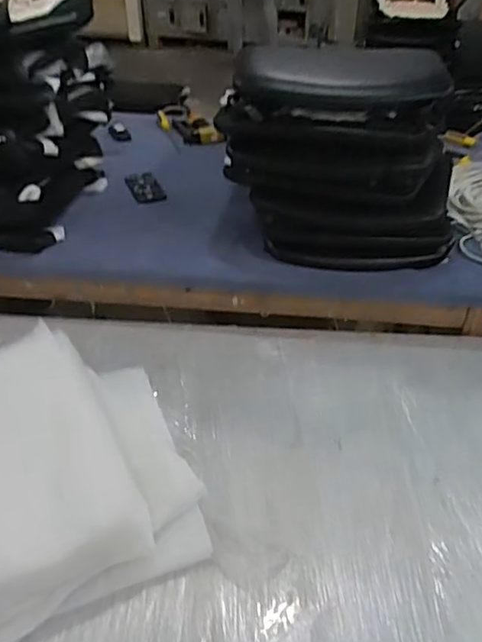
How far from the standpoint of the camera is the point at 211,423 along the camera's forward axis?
1.129m

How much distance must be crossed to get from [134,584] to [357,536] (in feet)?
1.236

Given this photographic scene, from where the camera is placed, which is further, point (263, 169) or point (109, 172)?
point (109, 172)

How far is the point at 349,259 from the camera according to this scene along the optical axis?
4.504ft

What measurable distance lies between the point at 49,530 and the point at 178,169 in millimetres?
1231

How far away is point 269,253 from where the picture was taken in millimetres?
1416

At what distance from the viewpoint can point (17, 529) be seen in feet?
2.531

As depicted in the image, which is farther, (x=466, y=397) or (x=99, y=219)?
(x=99, y=219)

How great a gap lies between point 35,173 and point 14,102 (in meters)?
0.141

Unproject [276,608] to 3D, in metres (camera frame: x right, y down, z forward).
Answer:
(0.054, 0.446, 0.824)

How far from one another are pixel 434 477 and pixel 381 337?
431 mm

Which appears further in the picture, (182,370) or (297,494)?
(182,370)

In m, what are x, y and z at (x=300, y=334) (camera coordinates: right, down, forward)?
(0.142, 0.038, 1.344)

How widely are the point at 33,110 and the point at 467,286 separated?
3.401ft

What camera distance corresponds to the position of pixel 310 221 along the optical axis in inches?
52.61

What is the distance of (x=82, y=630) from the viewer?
80.9 cm

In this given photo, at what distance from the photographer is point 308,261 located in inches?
54.77

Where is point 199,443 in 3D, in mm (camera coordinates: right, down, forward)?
(-79, 240, 1086)

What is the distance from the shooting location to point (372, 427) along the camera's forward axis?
112.9 cm

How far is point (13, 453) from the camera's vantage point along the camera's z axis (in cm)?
90.1

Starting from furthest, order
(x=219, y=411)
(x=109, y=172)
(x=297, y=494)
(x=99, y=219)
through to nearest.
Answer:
(x=109, y=172), (x=99, y=219), (x=219, y=411), (x=297, y=494)

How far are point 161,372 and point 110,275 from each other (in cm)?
36.2

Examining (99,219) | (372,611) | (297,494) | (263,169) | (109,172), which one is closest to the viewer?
(372,611)
